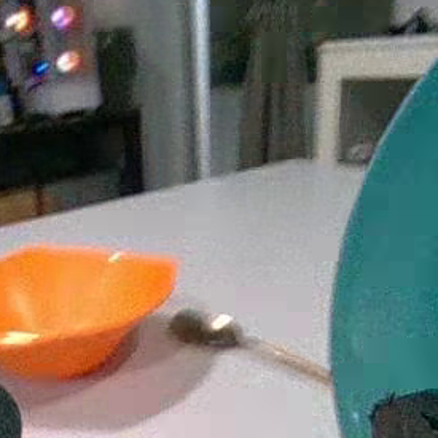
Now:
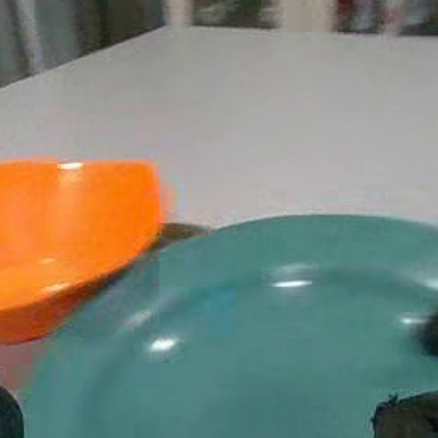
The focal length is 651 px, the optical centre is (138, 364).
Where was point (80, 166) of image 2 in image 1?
[121, 255]
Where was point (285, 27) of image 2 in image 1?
hidden
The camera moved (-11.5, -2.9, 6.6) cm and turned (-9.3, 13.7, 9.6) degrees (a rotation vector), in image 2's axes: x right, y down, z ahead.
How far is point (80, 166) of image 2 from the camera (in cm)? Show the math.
In image 1: (121, 255)
Lens distortion: small
With the camera's turn undone = (121, 255) rotated by (9.3, -13.7, -9.6) degrees = (-72, 154)
Disparity in x = -72 − 80 = -152 px
Pixels from centre = -72 − 138 = -210 px
Depth = (focal length × move right − pixels from centre × move ahead) / disparity = (651 × (-11.5) − (-210) × 6.6) / (-152) = (-7486.5 − (-1386)) / (-152) = -6100.5 / (-152) = 40.1 cm
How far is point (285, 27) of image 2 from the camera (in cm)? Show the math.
In image 1: hidden, so can't triangulate
Depth by eye ≈ 113.4 cm
